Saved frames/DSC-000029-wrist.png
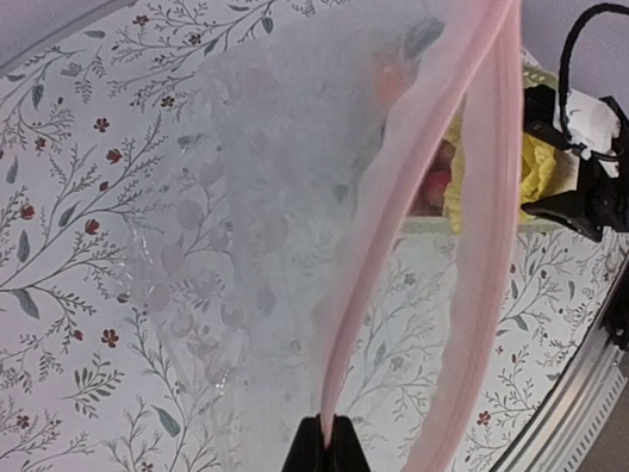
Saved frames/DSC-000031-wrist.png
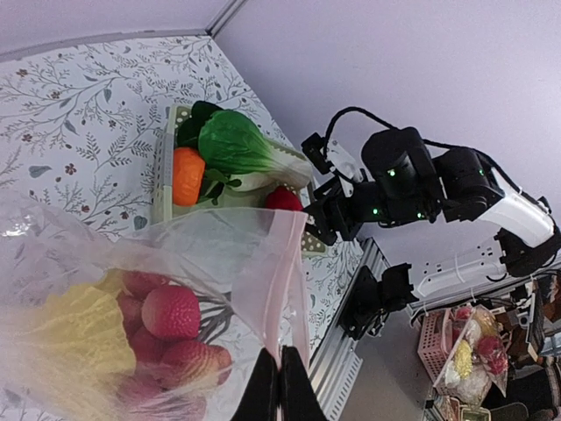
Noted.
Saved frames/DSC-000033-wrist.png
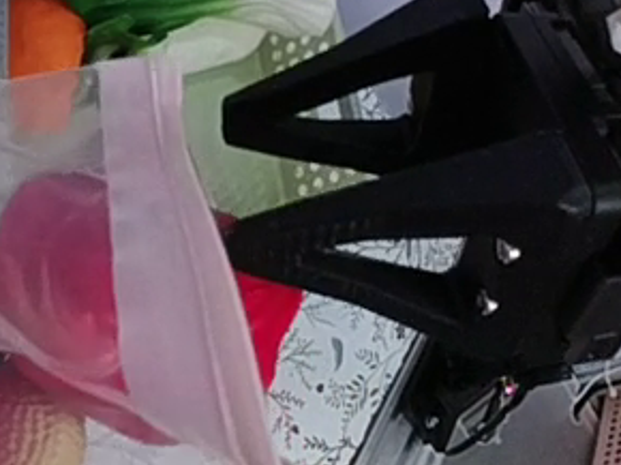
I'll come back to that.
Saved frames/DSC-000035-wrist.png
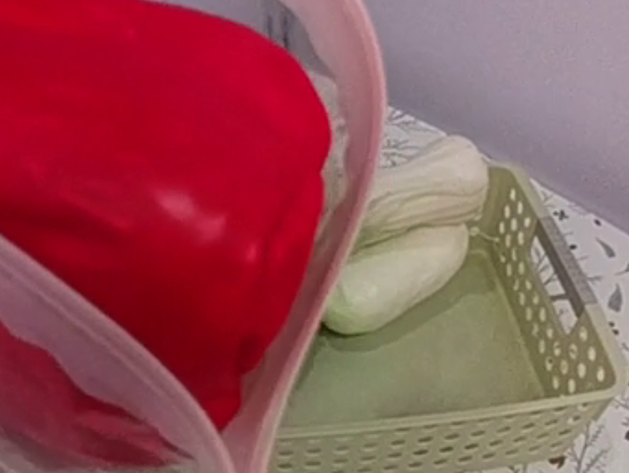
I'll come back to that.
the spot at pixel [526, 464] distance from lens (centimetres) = 36.3
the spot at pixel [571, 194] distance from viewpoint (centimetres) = 62.3
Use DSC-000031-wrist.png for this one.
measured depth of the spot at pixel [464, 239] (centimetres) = 68.6
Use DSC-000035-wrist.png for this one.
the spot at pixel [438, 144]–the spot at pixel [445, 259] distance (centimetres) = 7.7
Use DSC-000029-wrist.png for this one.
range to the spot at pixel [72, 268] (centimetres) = 33.4
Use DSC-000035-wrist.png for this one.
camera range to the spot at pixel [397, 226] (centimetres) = 40.9
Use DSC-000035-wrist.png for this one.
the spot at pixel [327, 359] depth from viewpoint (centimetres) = 42.0
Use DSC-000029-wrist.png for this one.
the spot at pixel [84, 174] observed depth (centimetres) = 35.6
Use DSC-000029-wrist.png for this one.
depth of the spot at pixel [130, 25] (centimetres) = 40.2
